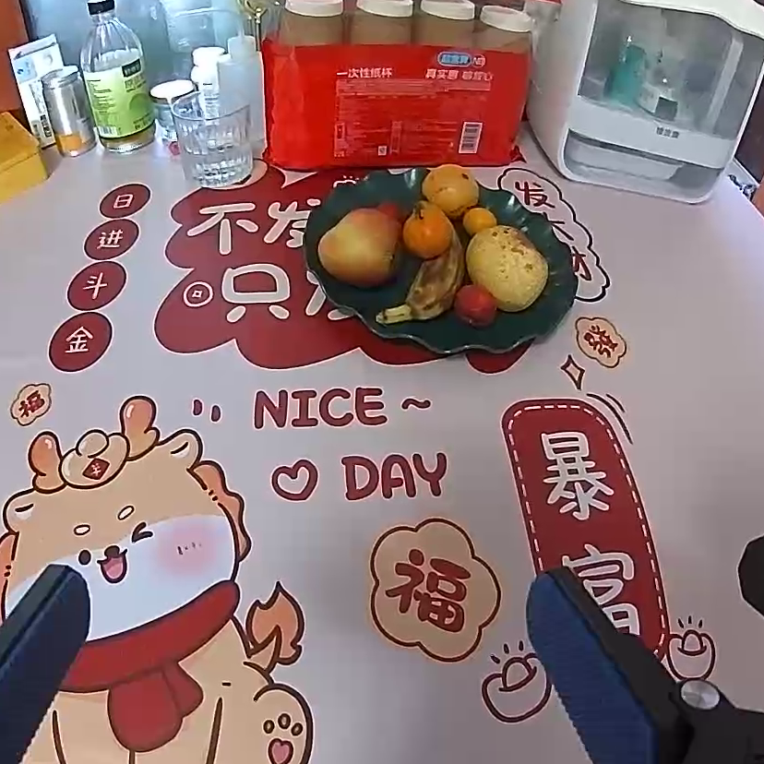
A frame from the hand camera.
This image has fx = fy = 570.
**Is the apple at pixel (x=358, y=251) more than 0.09 meters wide, edge to edge? Answer yes or no.**
no

**For this image, determine the depth of the dark green plate. [m] Roughly is fine.**
0.41

**what depth is the apple at pixel (x=358, y=251) at
[m] Roughly is fine.**
0.41

